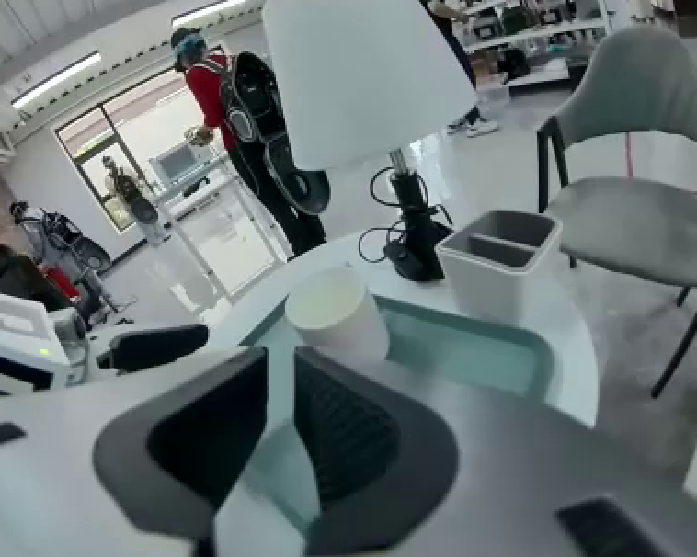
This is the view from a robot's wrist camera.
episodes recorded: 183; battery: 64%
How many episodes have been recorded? 183 episodes
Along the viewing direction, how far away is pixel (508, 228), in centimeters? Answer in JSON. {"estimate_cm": 32.4}
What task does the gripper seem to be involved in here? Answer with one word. Tidying
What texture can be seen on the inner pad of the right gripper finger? a dark, ridged texture
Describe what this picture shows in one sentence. A gripper with two dark fingers points at a round white table holding a lamp, a white cup, a divided holder and a teal tray, with a grey chair nearby and people wearing backpack-like gear in the bright room behind.
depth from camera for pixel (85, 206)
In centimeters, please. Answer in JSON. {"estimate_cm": 293.0}
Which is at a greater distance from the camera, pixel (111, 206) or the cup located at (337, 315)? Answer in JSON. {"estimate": "pixel (111, 206)"}
